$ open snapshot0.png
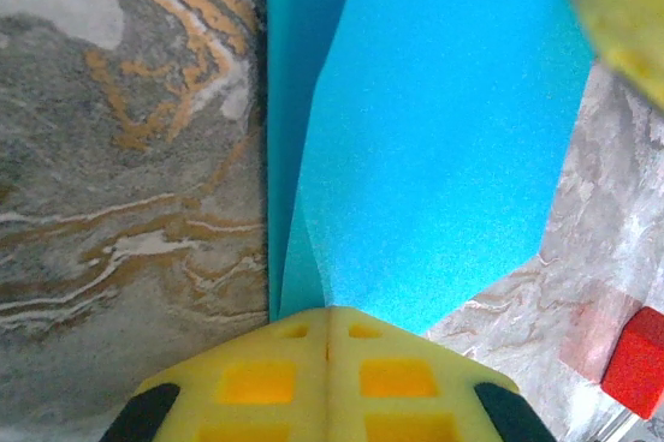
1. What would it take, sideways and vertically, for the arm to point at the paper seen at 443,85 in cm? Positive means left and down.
-2.2, -4.6
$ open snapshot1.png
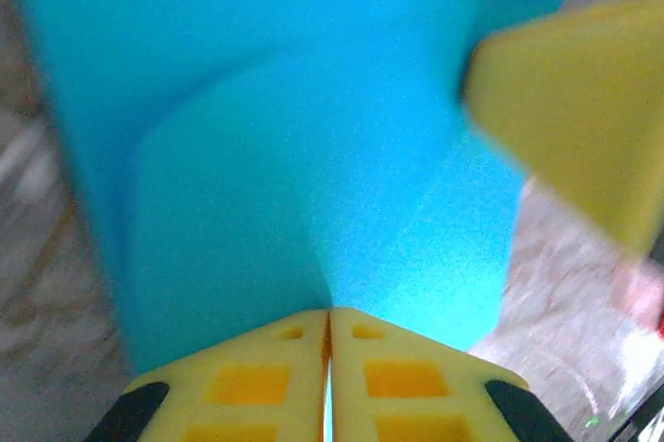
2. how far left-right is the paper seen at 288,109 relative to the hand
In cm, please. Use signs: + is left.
0.5
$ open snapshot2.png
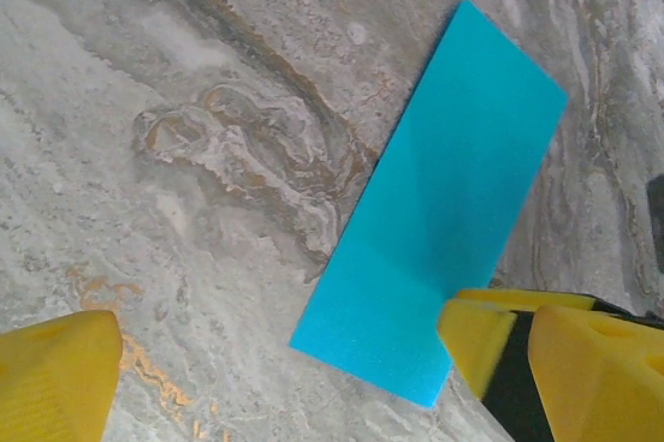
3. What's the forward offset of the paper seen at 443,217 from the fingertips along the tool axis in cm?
14.1
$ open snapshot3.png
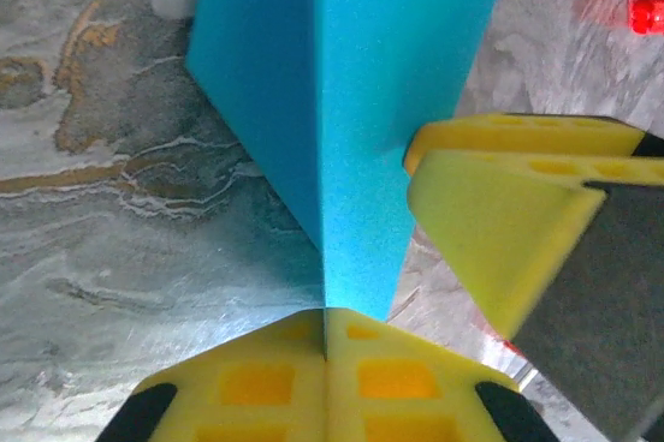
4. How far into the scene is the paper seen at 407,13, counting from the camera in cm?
10.5
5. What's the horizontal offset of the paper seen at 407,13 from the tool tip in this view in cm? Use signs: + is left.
-1.9
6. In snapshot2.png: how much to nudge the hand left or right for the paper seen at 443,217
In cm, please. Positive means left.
-6.3
